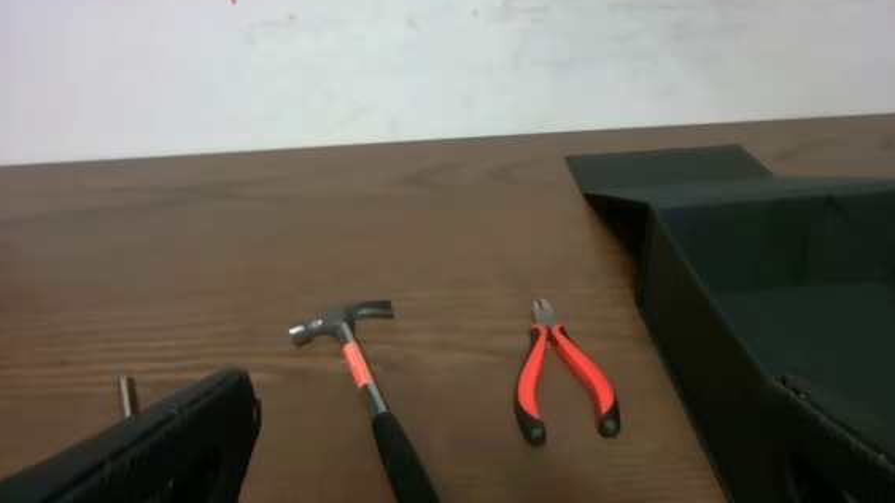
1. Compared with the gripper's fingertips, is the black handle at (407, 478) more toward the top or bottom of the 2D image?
bottom
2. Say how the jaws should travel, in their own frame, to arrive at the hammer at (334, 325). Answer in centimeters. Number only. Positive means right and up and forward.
[-11.6, -14.2, 20.4]
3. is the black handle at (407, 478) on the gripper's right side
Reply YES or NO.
NO
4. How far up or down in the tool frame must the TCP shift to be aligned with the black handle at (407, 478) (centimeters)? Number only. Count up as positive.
-15.0
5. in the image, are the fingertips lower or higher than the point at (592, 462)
higher
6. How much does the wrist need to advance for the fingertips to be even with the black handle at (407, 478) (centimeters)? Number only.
9.7
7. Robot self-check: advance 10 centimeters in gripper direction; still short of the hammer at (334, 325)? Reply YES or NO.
YES
